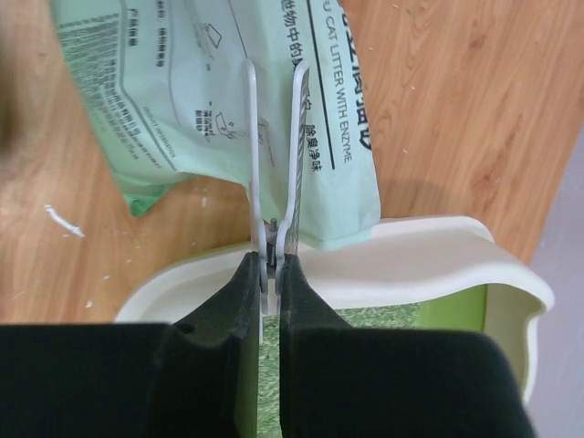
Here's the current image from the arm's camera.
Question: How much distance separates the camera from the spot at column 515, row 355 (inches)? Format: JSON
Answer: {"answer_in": 12.7}

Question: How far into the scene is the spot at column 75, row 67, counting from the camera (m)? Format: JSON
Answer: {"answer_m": 0.176}

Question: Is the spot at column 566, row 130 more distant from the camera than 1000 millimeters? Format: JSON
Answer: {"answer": false}

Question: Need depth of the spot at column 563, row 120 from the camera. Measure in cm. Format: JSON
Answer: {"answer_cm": 47.8}

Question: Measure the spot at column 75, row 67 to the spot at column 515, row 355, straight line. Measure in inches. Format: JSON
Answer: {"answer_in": 15.8}

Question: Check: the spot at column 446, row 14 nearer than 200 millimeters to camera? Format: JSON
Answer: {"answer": false}

